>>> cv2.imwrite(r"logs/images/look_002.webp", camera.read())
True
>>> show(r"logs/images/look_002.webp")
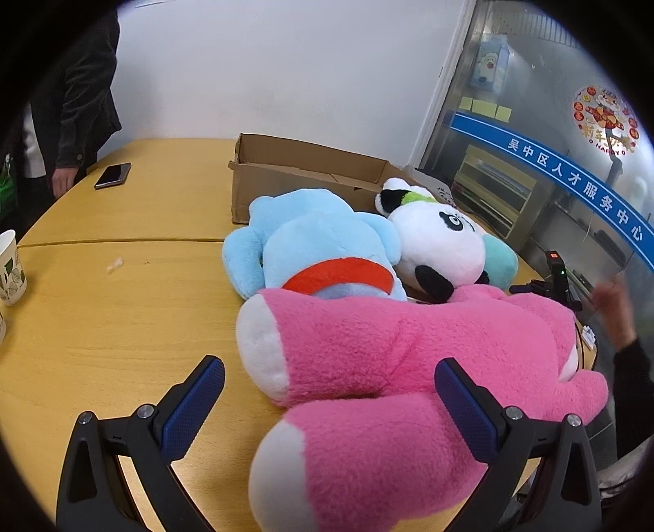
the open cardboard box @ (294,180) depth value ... 13.0 inches
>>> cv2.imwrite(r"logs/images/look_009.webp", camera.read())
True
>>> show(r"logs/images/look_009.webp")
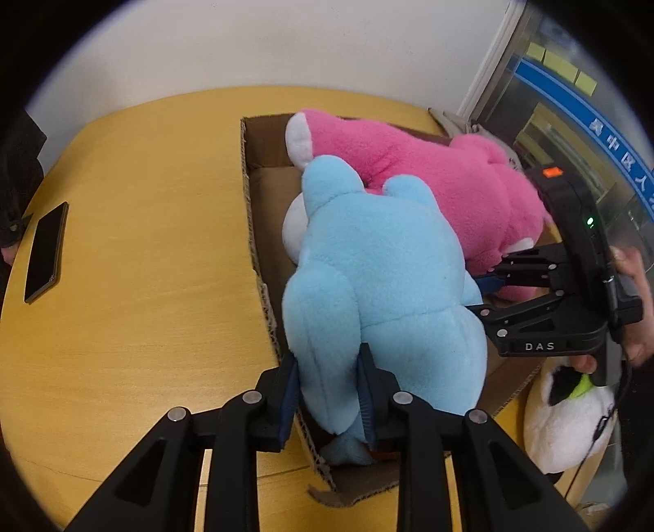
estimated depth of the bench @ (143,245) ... 9.2 inches
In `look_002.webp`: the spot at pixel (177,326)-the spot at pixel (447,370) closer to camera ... the spot at pixel (447,370)
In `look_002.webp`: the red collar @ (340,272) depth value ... 7.7 inches
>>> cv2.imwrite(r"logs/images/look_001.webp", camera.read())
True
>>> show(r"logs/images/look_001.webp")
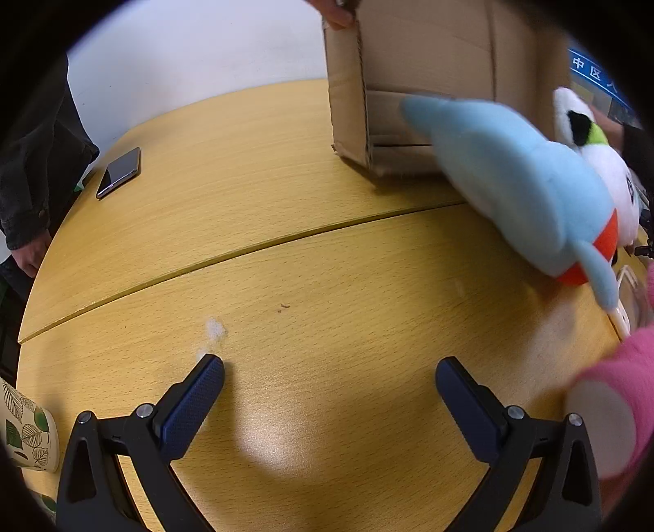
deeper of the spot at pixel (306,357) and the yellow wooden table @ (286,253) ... the yellow wooden table @ (286,253)
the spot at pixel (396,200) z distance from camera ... 7.7 inches
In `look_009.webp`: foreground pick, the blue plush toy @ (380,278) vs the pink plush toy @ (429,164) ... the blue plush toy
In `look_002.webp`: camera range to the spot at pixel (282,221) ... 9.8 inches
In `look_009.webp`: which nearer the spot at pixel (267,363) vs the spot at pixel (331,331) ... the spot at pixel (331,331)
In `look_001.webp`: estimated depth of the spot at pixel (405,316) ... 5.2 inches
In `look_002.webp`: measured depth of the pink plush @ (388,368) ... 5.7 inches
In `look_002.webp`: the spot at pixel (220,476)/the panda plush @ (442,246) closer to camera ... the spot at pixel (220,476)
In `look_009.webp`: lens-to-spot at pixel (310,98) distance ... 21.0 inches
